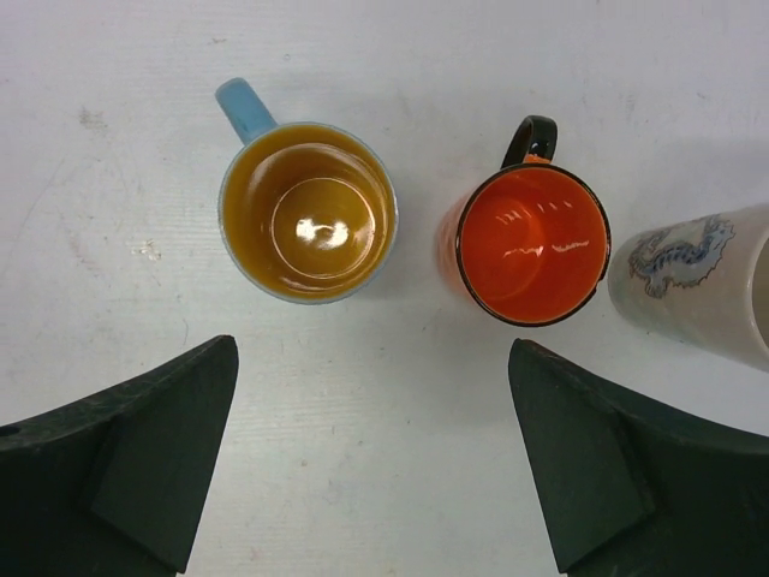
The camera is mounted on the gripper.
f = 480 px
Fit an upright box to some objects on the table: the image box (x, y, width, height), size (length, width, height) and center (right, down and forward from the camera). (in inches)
1. blue and yellow mug: [216, 78, 182, 226], [4.3, 3.2, 4.5], [-1.6, -2.0, 10.8] in

